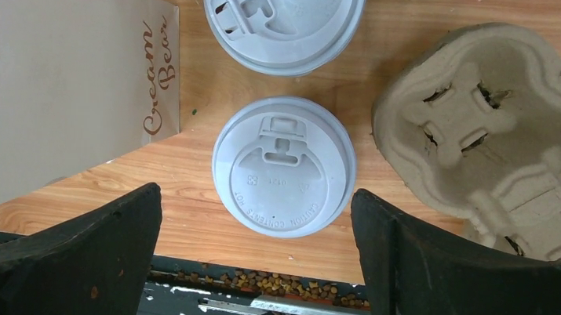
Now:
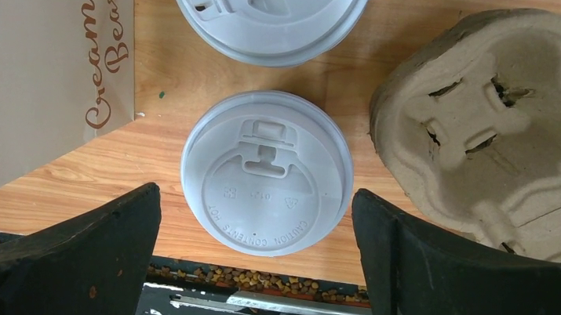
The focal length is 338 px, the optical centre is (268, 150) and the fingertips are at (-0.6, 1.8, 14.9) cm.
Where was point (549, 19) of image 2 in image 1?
[510, 29]
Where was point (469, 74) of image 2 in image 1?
[456, 80]
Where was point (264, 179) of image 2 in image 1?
[281, 168]
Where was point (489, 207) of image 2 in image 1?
[483, 196]
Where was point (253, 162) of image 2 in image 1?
[271, 153]
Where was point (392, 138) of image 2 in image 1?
[389, 134]
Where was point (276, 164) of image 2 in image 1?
[290, 154]
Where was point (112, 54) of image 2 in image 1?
[163, 74]
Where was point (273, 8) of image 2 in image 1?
[284, 29]
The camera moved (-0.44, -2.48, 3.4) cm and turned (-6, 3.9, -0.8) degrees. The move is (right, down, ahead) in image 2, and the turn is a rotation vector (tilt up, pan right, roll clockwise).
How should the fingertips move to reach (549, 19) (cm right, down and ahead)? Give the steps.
Match in image 1: (510, 29)
Lens distortion: small
Corrected for the turn = (510, 29) rotated by (6, -3.9, 0.8) degrees = (488, -3)
Parallax in x = 488 - 549 = -61 px
Pixels from centre = 488 - 268 = 220 px
Depth = (focal length * move right - pixels from centre * move ahead) / parallax = (338 * (-0.44) - 220 * 3.4) / (-61) = (-148.72 - 748) / (-61) = -896.72 / (-61) = 14.7 cm
Right of the camera: about 12.4 cm
Down from the camera: about -5.8 cm
Offset = (right, down, depth) - fingertips = (12.4, -5.8, 14.7) - (-0.6, 1.8, 14.9) = (13.0, -7.6, -0.2) cm
If I closed now, would that point be between the fingertips? no
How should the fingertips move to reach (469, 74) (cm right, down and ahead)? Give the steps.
Match in image 1: (456, 80)
Lens distortion: small
Corrected for the turn = (456, 80) rotated by (6, -3.9, 0.8) degrees = (433, 48)
Parallax in x = 433 - 469 = -36 px
Pixels from centre = 433 - 268 = 165 px
Depth = (focal length * move right - pixels from centre * move ahead) / parallax = (338 * (-0.44) - 165 * 3.4) / (-36) = (-148.72 - 561) / (-36) = -709.72 / (-36) = 19.7 cm
Right of the camera = (x - centre x) * depth / focal length = (469 - 268) * 19.7 / 338 = 11.7 cm
Down from the camera = (y - centre y) * depth / focal length = (74 - 150) * 19.7 / 338 = -4.4 cm
Offset = (right, down, depth) - fingertips = (11.7, -4.4, 19.7) - (-0.6, 1.8, 14.9) = (12.3, -6.2, 4.8) cm
If I closed now, would that point be between the fingertips? no
